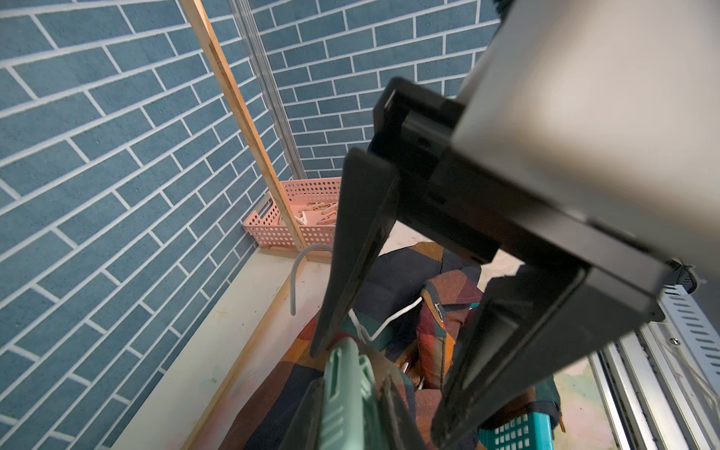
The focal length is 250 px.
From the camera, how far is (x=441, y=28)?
1.770 feet

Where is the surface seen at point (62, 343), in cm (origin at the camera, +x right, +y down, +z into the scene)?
(-41.9, 13.7, 36.2)

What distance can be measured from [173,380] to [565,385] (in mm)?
642

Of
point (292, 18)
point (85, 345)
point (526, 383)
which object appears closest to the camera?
point (526, 383)

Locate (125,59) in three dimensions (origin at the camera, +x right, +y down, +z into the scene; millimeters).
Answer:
(-375, -284, 419)

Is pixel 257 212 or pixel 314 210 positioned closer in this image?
pixel 257 212

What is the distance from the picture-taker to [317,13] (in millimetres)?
585

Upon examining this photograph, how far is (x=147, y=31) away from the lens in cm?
44.7

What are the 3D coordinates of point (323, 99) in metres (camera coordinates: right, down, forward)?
(-0.079, -0.373, 0.707)

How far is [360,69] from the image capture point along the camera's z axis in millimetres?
632

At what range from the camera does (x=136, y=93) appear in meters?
0.43

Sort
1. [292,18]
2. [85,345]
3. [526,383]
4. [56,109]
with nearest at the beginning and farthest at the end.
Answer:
[526,383], [56,109], [85,345], [292,18]

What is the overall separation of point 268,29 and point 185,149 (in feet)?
1.20

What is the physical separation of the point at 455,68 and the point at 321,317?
0.66 meters

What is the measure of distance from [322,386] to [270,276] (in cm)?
56.1

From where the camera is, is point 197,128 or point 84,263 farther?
point 197,128

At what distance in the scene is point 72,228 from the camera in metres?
0.37

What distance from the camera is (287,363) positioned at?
0.29 metres

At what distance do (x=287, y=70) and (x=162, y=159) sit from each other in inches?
15.75

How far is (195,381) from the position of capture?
458 mm

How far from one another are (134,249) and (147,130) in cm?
20.0

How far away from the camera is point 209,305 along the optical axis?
57.7 centimetres

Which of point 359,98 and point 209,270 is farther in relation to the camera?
point 359,98
